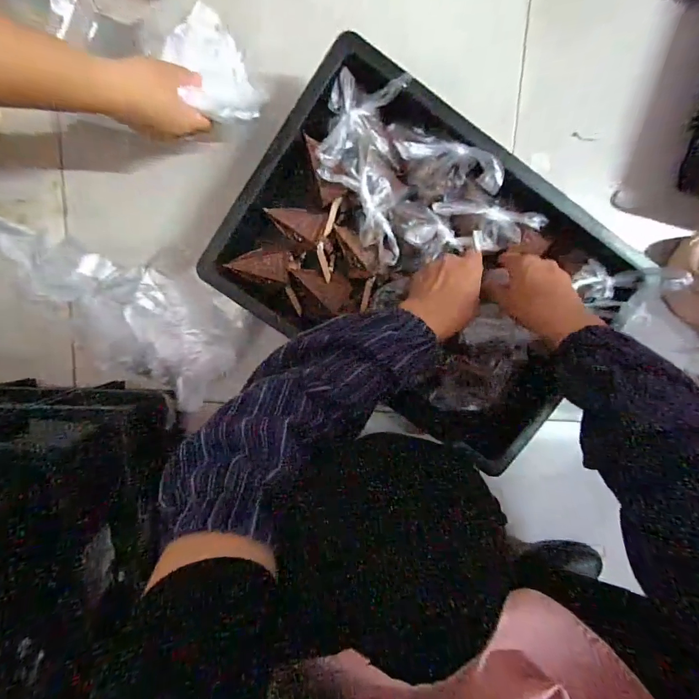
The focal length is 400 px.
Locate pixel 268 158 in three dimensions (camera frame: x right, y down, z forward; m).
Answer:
(-0.092, -0.216, 0.454)

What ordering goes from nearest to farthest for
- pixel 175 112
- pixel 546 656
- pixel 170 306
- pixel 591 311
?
pixel 546 656
pixel 175 112
pixel 591 311
pixel 170 306

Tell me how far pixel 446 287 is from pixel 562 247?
0.166 m

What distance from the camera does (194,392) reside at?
1.816ft

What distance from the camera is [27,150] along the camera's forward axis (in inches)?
20.65

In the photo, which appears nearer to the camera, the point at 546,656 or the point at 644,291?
the point at 546,656

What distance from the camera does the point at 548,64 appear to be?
0.506 meters

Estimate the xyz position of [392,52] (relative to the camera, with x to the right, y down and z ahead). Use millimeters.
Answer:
(56, -386, 523)

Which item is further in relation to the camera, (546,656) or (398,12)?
(398,12)

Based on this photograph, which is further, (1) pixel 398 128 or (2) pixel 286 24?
(2) pixel 286 24

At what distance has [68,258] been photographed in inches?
21.34

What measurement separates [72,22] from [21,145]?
167mm

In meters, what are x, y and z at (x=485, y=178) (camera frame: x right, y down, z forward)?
(0.145, -0.182, 0.428)

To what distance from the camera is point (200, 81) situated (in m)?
0.439

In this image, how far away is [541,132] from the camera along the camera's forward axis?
1.723 ft

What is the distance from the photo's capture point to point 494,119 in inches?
20.25

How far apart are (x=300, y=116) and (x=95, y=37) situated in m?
0.301

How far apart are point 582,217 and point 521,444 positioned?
0.272 meters

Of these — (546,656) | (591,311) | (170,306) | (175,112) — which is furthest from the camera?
(170,306)

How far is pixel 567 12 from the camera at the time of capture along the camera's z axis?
0.488 metres

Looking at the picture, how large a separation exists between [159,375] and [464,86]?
0.561 metres

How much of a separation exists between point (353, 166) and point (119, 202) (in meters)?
0.319

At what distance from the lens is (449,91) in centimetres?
52.0
